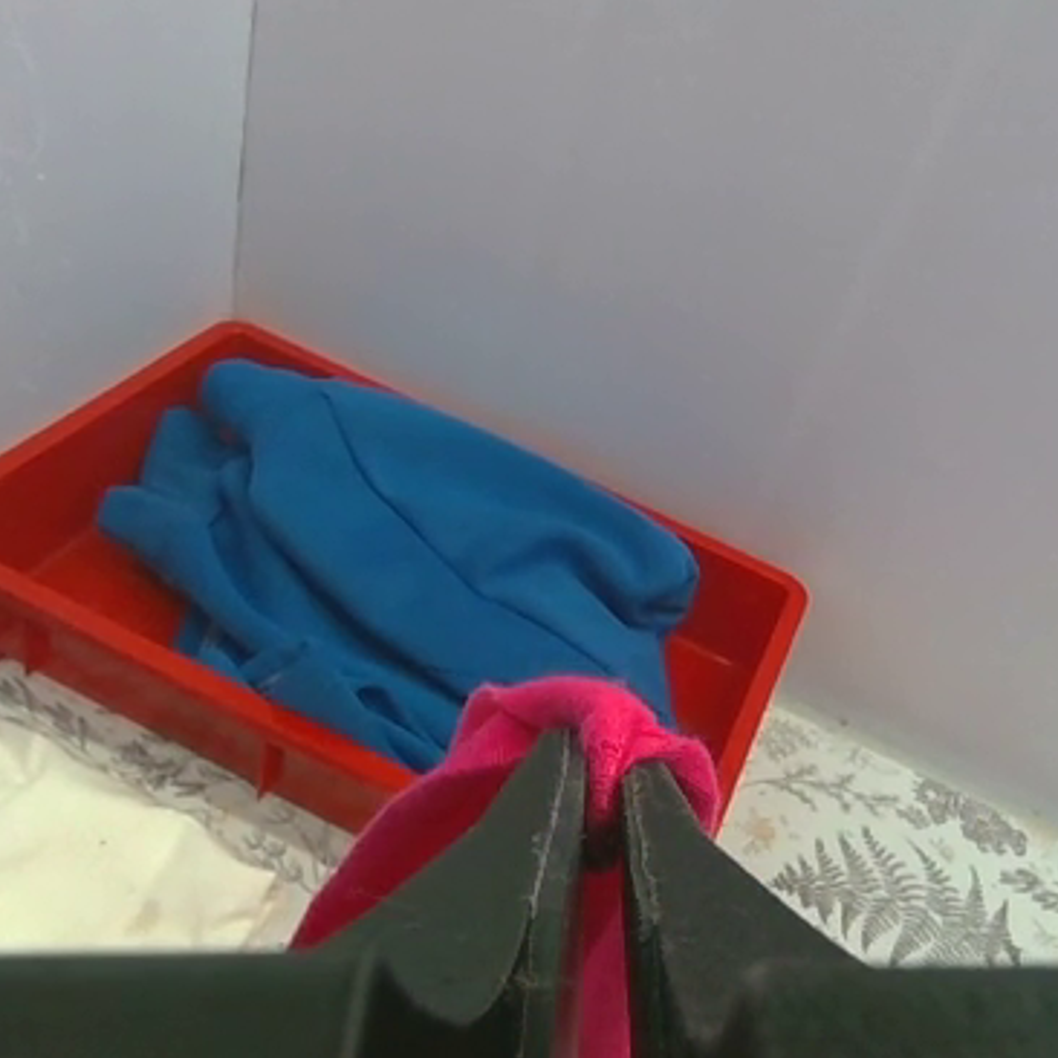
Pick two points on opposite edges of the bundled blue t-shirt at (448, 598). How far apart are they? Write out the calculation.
Real size ≈ 35.1 cm
Edge pixels: (147, 452), (669, 706)
Size in pixels = √((669 − 147)² + (706 − 452)²) = 581 px
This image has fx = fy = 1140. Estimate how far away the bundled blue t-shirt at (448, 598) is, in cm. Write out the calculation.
Distance = focal length × real size / size in pixels = 1140 × 35.1 / 581 = 68.9 cm
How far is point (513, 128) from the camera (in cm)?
63.4
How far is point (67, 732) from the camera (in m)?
0.587
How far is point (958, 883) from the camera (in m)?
0.689
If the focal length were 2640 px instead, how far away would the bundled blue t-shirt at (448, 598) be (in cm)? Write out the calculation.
Distance = focal length × real size / size in pixels = 2640 × 35.1 / 581 = 159.5 cm
